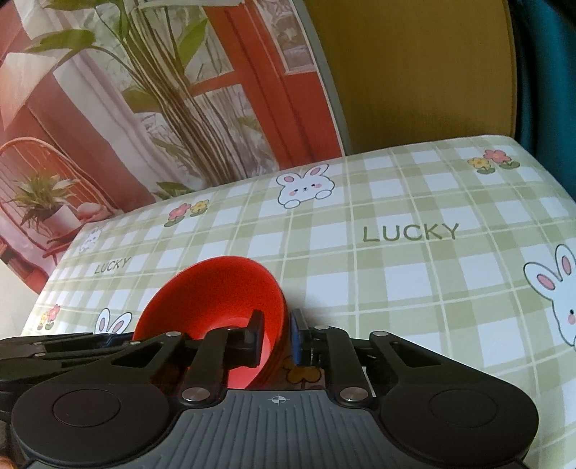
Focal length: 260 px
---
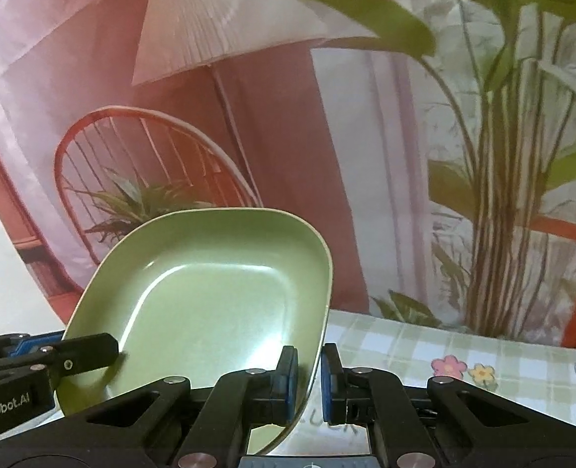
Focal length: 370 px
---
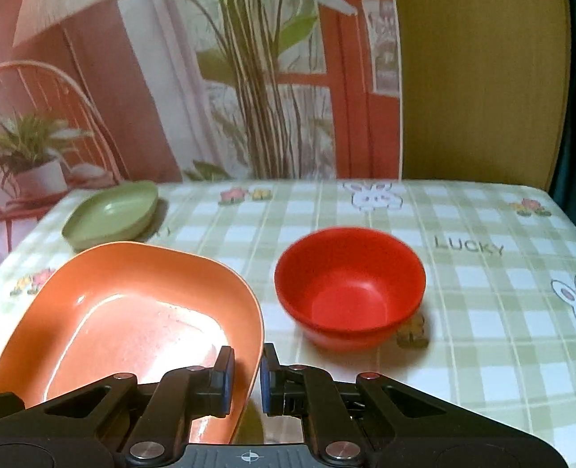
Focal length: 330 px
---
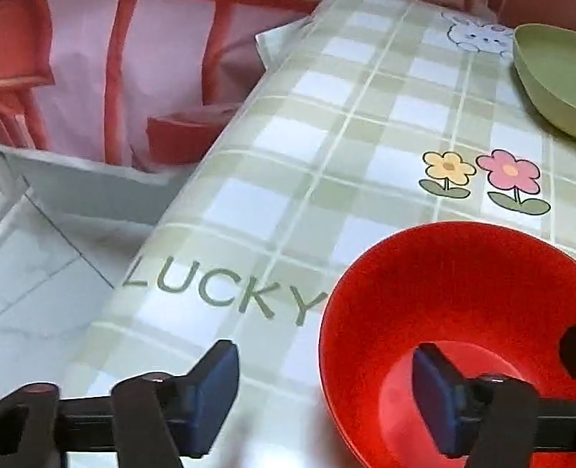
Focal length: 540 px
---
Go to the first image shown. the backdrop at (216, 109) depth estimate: 14.2 inches.
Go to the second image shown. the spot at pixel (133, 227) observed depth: 23.8 inches.
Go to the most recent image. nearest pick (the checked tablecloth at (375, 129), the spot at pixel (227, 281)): The spot at pixel (227, 281).
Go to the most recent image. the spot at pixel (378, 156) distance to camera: 11.1 inches.
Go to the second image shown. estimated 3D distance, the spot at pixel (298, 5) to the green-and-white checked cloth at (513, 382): 17.7 inches.
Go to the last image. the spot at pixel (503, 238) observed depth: 7.1 inches.
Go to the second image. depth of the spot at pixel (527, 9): 8.7 inches.
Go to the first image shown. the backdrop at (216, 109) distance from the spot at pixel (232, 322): 12.6 inches.
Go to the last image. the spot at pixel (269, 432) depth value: 6.9 inches.
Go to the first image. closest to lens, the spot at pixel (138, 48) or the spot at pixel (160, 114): The spot at pixel (138, 48).
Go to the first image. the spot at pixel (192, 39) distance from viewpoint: 10.8 inches.
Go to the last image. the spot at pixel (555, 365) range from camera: 6.7 inches.
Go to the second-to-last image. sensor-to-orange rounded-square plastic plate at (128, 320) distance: 6.8 inches.
